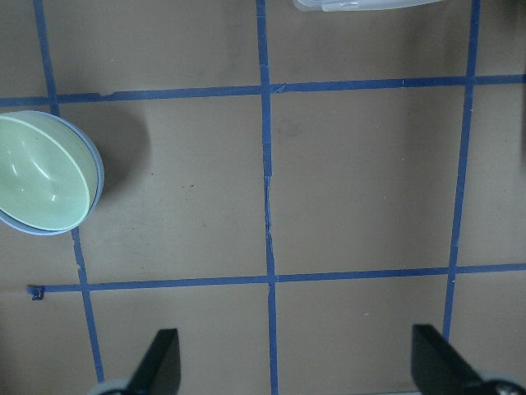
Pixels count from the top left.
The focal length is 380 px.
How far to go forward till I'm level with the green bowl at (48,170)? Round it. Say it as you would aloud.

twenty-eight centimetres

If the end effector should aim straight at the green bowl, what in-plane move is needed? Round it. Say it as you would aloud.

twenty-six centimetres left, then six centimetres up

